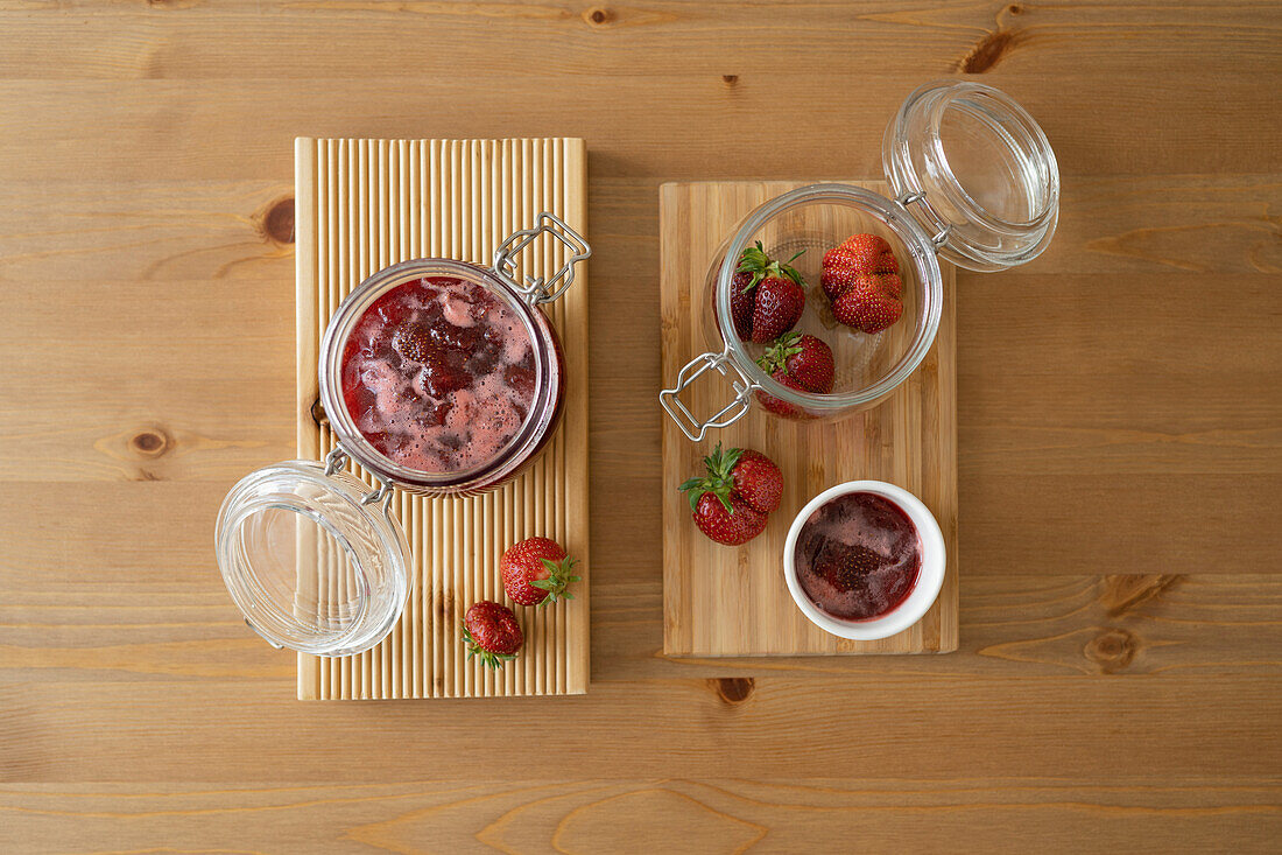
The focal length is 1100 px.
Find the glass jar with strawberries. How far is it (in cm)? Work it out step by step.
Pixel: (404, 429)
Opposite edges: (258, 629), (558, 221)
Size in the image = sqrt((558 - 258)^2 + (629 - 221)^2) = 506 px
Real size: about 22.6 cm
Distance = focal length * real size / size in the image = 1100 * 22.6 / 506 = 49.1 cm
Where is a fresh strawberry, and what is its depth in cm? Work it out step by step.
Pixel: (753, 292)
Opposite edges: (751, 341), (770, 258)
Size in the image = sqrt((770 - 751)^2 + (341 - 258)^2) = 85 px
Real size: about 4.1 cm
Distance = focal length * real size / size in the image = 1100 * 4.1 / 85 = 53.1 cm
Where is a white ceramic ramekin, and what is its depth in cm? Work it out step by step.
Pixel: (923, 576)
Opposite edges: (809, 619), (934, 518)
Size in the image = sqrt((934 - 809)^2 + (619 - 518)^2) = 161 px
Real size: about 7.9 cm
Distance = focal length * real size / size in the image = 1100 * 7.9 / 161 = 54.0 cm
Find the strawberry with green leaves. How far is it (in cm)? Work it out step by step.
Pixel: (734, 495)
Opposite edges: (704, 533), (766, 456)
Size in the image = sqrt((766 - 704)^2 + (533 - 456)^2) = 99 px
Real size: about 4.9 cm
Distance = focal length * real size / size in the image = 1100 * 4.9 / 99 = 54.4 cm
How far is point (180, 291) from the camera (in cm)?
58.5
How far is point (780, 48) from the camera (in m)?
0.590
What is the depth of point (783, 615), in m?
0.573
